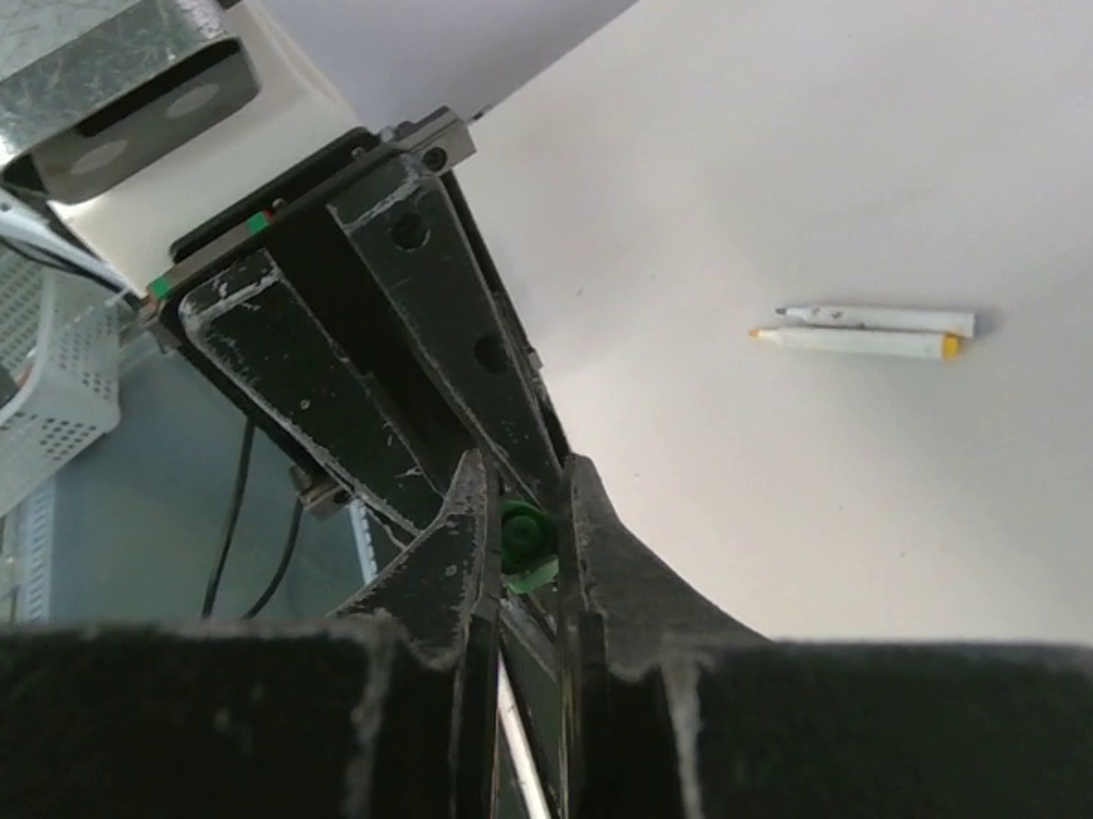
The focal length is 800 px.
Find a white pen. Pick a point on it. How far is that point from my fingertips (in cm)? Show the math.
Where the fingertips would meet: pixel (534, 468), depth: about 14.9 cm
White pen: pixel (820, 314), depth: about 44.9 cm
Ahead = object depth - fingertip depth = 44.9 - 14.9 = 30.0 cm
Right of the fingertips: about 15.9 cm
Down from the fingertips: about -5.3 cm
Straight-line distance = sqrt(ahead^2 + right^2 + down^2) = sqrt(30.0^2 + 15.9^2 + (-5.3)^2) = 34.4 cm
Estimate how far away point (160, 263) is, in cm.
16.0
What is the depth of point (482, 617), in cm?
7.8
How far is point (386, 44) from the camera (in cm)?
68.3
